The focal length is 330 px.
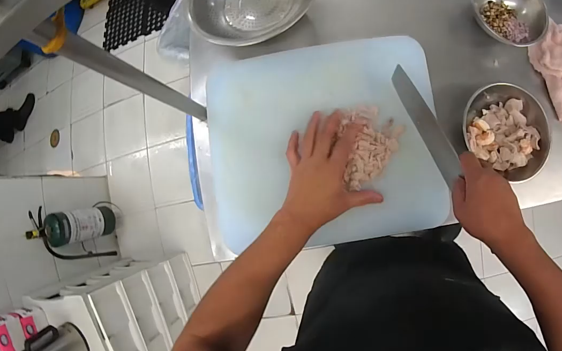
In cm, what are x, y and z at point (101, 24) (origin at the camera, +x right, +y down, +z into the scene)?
(-113.8, -89.4, 161.9)

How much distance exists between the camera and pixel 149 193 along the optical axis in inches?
59.86

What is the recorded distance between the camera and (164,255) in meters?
1.499

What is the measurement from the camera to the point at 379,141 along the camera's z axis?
50.7 cm

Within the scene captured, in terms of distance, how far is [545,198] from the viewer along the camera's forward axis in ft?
1.555

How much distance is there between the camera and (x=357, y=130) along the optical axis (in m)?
0.502

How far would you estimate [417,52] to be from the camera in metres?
0.507

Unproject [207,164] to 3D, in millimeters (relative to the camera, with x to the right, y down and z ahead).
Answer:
(-133, -21, 579)

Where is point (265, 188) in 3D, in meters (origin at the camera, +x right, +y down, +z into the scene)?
(-0.026, 0.021, 0.541)

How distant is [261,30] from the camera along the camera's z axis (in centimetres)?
55.5

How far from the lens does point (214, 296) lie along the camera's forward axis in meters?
0.397

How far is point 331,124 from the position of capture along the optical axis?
0.509 metres
